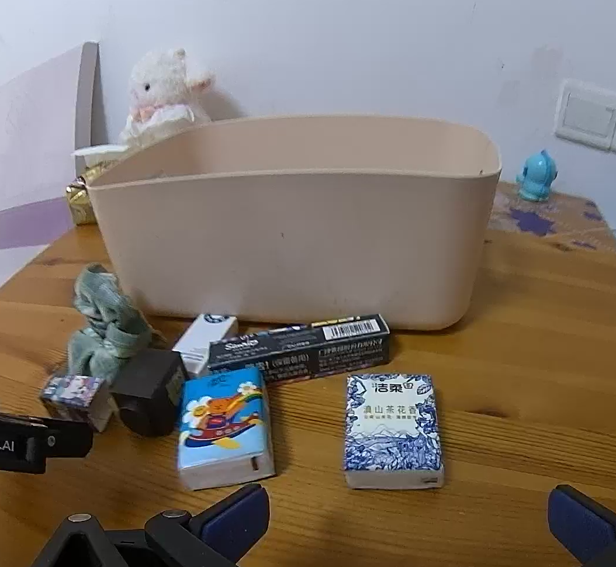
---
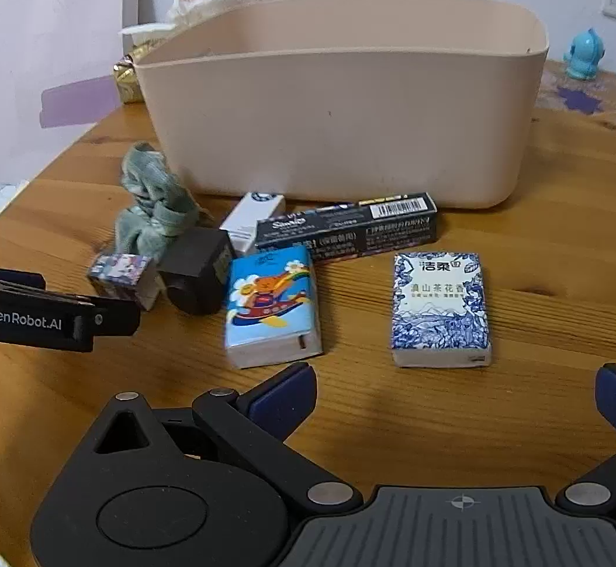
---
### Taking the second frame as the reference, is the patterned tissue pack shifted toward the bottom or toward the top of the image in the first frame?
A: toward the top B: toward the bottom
B

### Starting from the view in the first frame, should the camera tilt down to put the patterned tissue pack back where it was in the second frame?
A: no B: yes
B

